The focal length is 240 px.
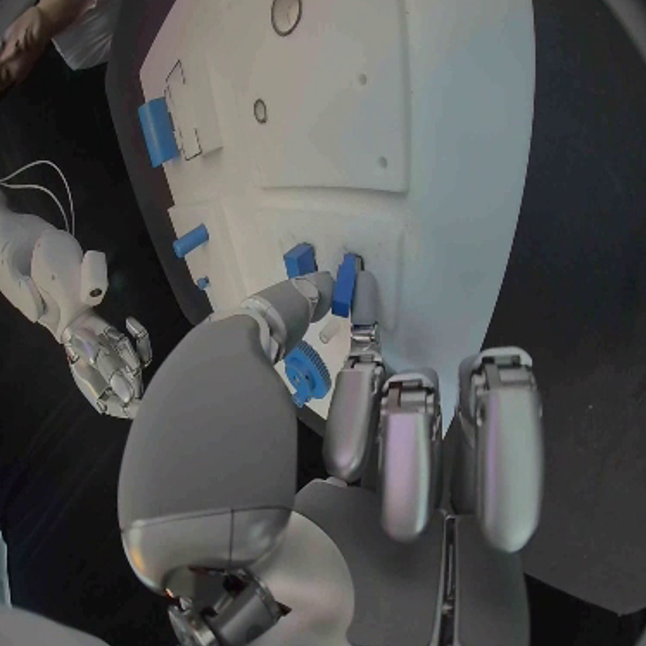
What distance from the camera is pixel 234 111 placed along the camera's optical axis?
0.146 meters

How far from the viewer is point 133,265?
25.91 inches

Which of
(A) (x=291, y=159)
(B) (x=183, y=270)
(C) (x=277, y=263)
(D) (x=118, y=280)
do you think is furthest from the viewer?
(D) (x=118, y=280)

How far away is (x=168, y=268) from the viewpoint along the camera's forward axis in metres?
0.463

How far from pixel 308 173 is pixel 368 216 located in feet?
0.132

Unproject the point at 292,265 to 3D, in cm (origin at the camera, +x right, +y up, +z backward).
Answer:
(-1.9, 2.9, -14.9)

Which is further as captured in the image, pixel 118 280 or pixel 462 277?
pixel 118 280

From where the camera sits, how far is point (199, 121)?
0.492ft

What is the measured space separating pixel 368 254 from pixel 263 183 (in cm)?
8.6

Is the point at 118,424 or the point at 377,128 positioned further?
the point at 118,424

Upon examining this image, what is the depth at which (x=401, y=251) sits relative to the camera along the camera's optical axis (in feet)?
0.403

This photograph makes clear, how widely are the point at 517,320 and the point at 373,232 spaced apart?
0.281 ft

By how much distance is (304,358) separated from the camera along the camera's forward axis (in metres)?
0.228

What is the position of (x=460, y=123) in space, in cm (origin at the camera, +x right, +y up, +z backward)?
(5.7, 6.8, -7.7)

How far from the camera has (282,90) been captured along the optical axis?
11.0 cm

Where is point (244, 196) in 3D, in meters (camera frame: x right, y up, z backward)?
(-0.066, 0.086, -0.185)

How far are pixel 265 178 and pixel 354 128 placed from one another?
0.247 feet

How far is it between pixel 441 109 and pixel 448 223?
4.3 cm

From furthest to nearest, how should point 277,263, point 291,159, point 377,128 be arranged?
point 277,263 > point 291,159 > point 377,128

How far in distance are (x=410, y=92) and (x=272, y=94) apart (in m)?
0.079

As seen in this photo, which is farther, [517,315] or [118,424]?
[118,424]

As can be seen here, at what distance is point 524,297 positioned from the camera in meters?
0.093

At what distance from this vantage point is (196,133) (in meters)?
0.153
